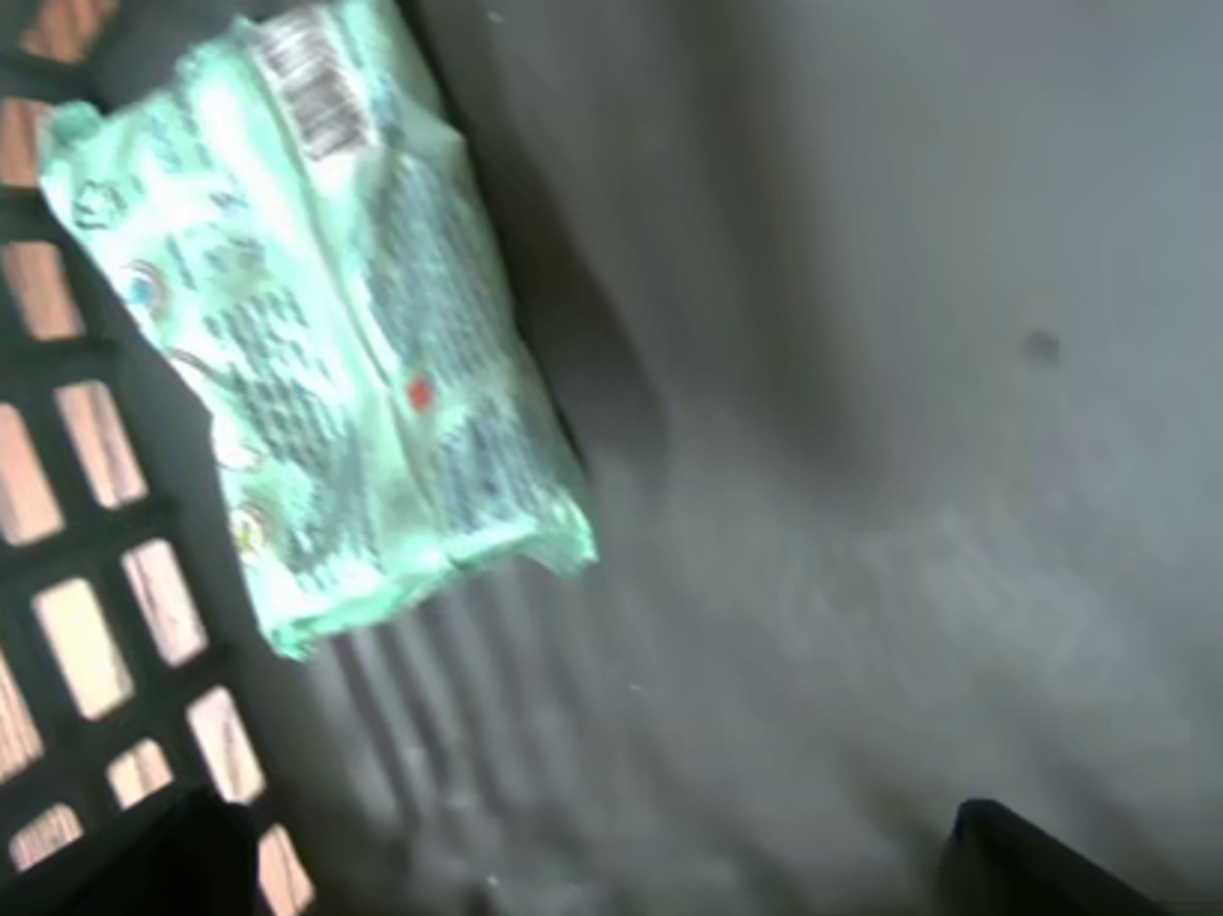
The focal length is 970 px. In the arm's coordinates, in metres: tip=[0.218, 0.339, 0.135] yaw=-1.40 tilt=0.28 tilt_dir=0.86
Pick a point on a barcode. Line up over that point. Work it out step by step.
Barcode: at (305, 76)
Spot straight below the gripper: (678, 534)
Error right in the image ≈ -0.067 m
Error up in the image ≈ 0.087 m
Image right, in the arm's axes = (cos(yaw), sin(yaw)) = (cos(-1.40), sin(-1.40)) = (0.170, -0.985)
Image up, in the arm's axes = (-sin(yaw), cos(yaw)) = (0.985, 0.170)
Move = error right * image right + error up * image up = -0.067 * (0.170, -0.985) + 0.087 * (0.985, 0.170) = (0.074, 0.081) m
Target = tip + move = (0.218, 0.339) + (0.074, 0.081) = (0.292, 0.420) m
Distance to move = sqrt(0.074^2 + 0.081^2) = 0.110 m
Lined up before the move (within 0.02 m)? 0.110 >= 0.02, so no
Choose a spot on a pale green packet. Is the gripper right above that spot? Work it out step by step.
Pale green packet: at (266, 207)
Spot straight below the gripper: (678, 534)
Error right in the image ≈ -0.076 m
Error up in the image ≈ 0.064 m
Image right, in the arm's axes = (cos(yaw), sin(yaw)) = (cos(-1.40), sin(-1.40)) = (0.170, -0.985)
Image up, in the arm's axes = (-sin(yaw), cos(yaw)) = (0.985, 0.170)
Move = error right * image right + error up * image up = -0.076 * (0.170, -0.985) + 0.064 * (0.985, 0.170) = (0.050, 0.086) m
Target = tip + move = (0.218, 0.339) + (0.050, 0.086) = (0.268, 0.425) m
Distance to move = sqrt(0.050^2 + 0.086^2) = 0.099 m
Lined up (within 0.02 m)? 0.099 >= 0.02, so no
